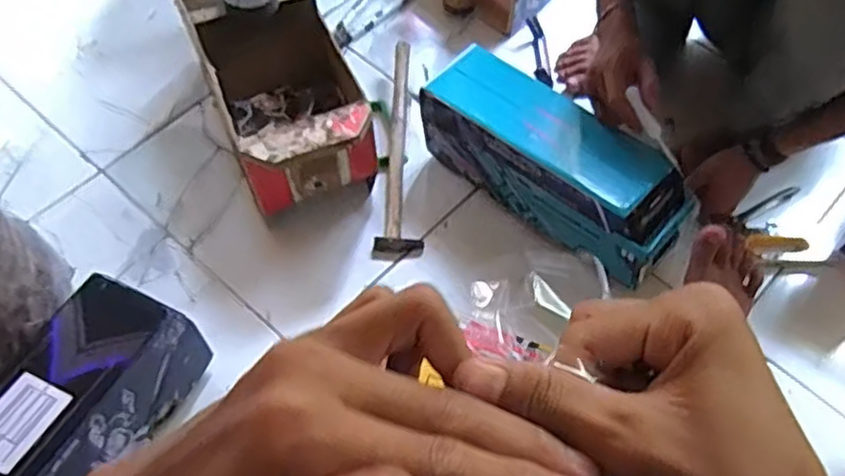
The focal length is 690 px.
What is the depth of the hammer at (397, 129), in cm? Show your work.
Edge pixels: (410, 45), (385, 261)
True span parallel to the image plane ≈ 30.7 cm
Apparent span = √((410 − 385)² + (261 − 45)²) = 217 px
Depth = focal length × true span / apparent span = 690 × 30.7 / 217 = 97.6 cm
